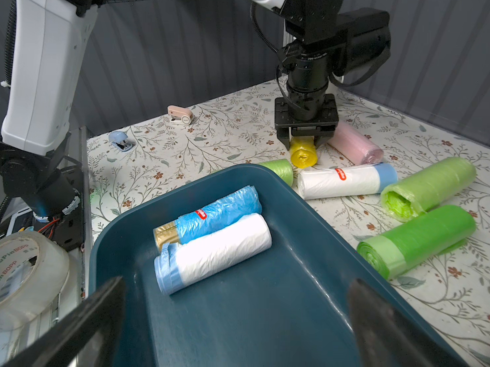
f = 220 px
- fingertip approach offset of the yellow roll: 317 mm.
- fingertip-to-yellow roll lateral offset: Right by 118 mm.
